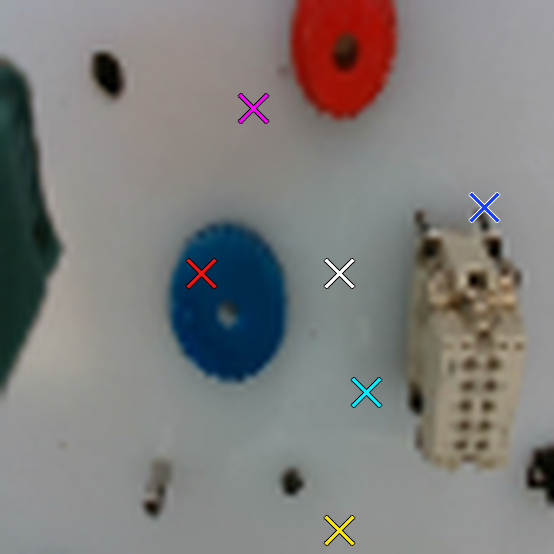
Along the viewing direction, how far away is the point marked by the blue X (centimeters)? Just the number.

29.9

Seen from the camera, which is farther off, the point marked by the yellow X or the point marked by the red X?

point marked by the yellow X

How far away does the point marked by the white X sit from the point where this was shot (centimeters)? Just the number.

30.5

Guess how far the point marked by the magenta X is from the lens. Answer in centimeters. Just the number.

27.1

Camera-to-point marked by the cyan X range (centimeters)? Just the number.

33.4

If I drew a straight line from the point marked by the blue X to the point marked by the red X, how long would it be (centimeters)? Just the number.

18.1

